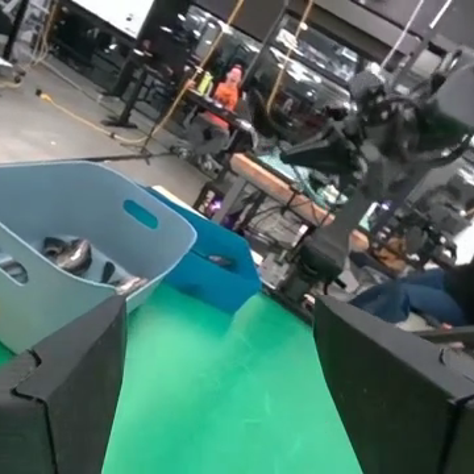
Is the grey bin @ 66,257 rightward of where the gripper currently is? no
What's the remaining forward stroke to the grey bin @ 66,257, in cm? 39.4 cm more.
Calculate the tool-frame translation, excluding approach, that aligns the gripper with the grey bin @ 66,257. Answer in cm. Move 15.5 cm to the left and 14.4 cm down.
